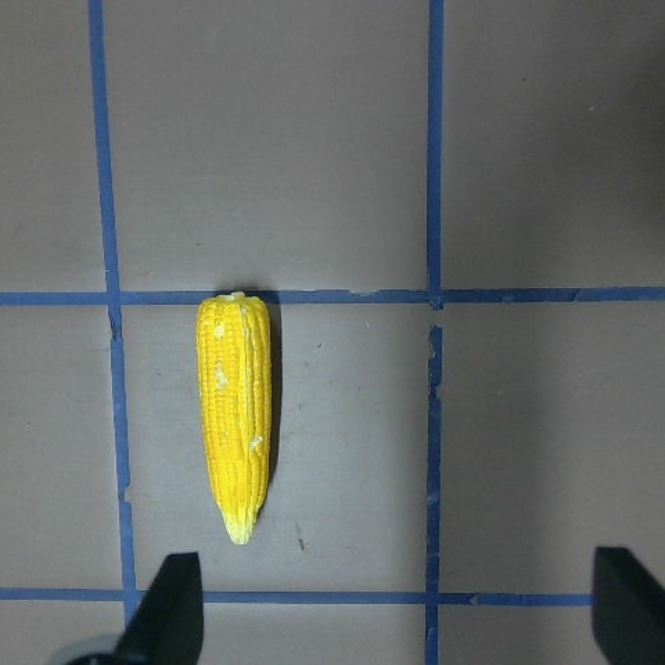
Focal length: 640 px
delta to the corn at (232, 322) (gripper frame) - 3.4 inches to the left / 1.5 inches up / 10.9 inches forward.
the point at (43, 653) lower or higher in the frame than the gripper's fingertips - Lower.
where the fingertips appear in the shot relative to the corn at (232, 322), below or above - Below.
